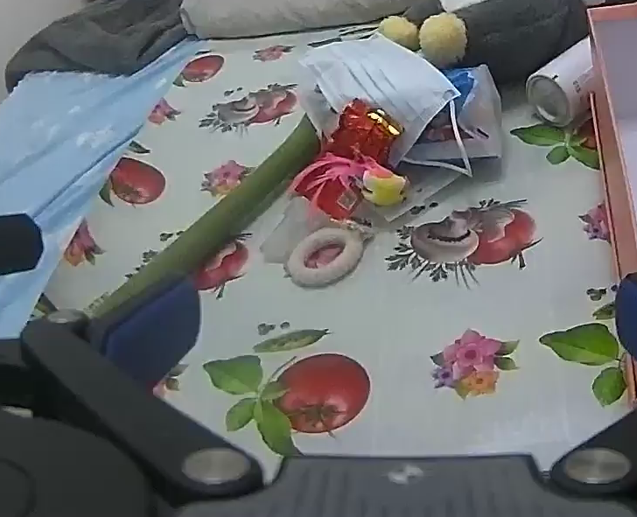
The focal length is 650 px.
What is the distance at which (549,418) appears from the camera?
0.378 meters

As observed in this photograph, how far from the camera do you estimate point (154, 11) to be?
106.3cm

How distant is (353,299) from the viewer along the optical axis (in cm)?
50.9

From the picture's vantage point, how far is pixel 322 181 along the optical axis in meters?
0.567

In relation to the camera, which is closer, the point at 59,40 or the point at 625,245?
the point at 625,245

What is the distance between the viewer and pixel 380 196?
538mm

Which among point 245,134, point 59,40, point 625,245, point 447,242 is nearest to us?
point 625,245

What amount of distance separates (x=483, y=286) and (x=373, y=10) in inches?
20.20

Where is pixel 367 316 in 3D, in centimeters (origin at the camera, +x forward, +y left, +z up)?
(49.3, -3.7, -4.4)

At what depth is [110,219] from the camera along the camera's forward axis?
2.105 feet

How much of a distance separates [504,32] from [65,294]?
0.476m

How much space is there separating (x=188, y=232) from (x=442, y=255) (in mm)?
230

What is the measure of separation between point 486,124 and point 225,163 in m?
0.296

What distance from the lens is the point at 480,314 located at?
0.457 m

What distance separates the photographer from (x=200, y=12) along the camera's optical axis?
0.952m

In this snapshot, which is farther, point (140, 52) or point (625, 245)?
point (140, 52)

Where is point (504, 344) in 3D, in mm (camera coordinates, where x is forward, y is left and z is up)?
(431, -125, -61)
